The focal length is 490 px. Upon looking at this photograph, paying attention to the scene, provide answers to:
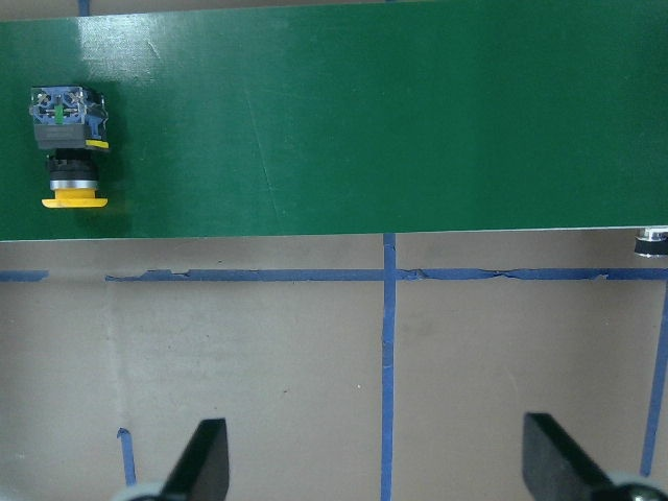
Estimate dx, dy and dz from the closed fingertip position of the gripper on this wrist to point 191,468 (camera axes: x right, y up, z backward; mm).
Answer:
(-46, 5, 44)

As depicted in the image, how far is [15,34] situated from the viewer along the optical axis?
0.319 m

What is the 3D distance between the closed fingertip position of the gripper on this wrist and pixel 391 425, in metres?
0.305

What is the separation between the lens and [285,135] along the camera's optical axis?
0.325 meters

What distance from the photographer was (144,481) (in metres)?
0.468

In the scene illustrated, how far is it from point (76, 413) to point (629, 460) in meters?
0.515

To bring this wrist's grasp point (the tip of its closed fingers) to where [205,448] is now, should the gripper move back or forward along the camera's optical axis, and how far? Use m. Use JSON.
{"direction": "back", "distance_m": 0.035}

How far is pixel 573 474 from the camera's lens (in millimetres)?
113

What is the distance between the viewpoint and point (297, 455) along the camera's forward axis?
17.92 inches

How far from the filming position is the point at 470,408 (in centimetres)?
43.8

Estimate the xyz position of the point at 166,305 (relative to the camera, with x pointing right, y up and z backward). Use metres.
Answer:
(-0.150, -0.048, -0.430)

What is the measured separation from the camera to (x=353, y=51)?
1.028 feet

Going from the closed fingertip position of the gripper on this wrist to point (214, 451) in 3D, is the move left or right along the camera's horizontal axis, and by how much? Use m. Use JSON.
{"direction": "left", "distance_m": 0.044}

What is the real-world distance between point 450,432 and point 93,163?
0.369 meters

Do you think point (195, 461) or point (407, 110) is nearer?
point (195, 461)

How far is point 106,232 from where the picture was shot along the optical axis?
34.4 centimetres

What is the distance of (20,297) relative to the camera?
0.434 m

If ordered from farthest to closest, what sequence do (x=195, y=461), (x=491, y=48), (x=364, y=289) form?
(x=364, y=289) > (x=491, y=48) > (x=195, y=461)

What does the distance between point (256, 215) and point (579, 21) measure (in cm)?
24.2

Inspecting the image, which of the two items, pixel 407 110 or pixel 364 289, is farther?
pixel 364 289

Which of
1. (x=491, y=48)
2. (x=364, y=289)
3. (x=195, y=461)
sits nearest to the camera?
(x=195, y=461)

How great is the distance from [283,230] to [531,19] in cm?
20.9

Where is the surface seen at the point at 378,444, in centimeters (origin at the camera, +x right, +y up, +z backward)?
(3.9, -17.9, -44.9)

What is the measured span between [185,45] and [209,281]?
7.62 inches

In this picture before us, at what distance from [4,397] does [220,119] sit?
352 millimetres

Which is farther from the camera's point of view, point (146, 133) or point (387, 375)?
point (387, 375)

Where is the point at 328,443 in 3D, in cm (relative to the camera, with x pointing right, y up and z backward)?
(-0.7, -17.9, -45.1)
